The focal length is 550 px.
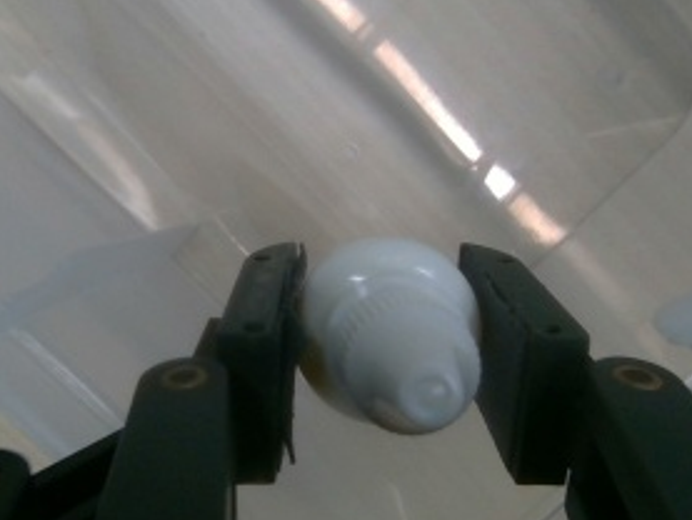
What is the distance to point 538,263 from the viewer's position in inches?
7.52

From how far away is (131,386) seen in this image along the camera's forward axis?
19.4 centimetres

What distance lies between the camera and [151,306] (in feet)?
0.623

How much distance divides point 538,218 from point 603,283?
3.3 centimetres

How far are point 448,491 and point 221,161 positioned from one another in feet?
0.478

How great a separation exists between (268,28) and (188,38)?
27mm

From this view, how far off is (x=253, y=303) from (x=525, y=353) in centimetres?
3.9

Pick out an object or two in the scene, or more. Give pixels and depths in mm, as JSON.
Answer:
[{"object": "small white bottle", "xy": [390, 331], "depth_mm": 75}]

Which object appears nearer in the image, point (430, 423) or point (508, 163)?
point (430, 423)

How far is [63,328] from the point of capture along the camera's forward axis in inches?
7.50

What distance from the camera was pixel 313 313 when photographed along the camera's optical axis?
8.6 centimetres

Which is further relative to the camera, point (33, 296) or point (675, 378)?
point (33, 296)

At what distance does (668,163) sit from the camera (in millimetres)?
187

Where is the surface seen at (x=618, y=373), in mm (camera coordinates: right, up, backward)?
(35, -15, -71)

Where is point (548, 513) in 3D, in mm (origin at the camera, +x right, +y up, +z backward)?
(75, -95, -207)

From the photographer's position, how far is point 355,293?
0.082 metres

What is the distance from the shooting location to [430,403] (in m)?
0.070

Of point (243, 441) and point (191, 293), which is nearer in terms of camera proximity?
point (243, 441)
